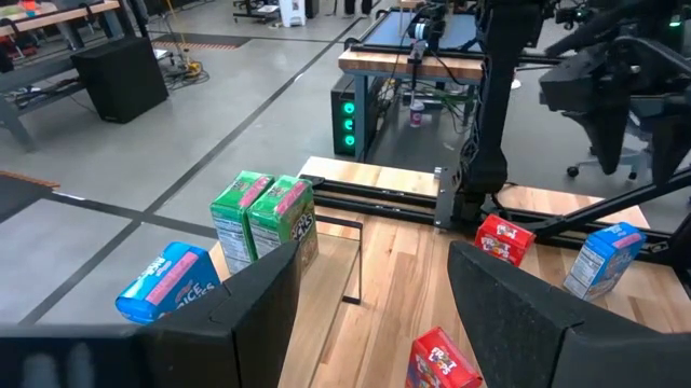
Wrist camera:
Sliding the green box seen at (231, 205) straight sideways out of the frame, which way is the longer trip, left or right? Right
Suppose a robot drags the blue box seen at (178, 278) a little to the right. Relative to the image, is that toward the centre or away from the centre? Toward the centre
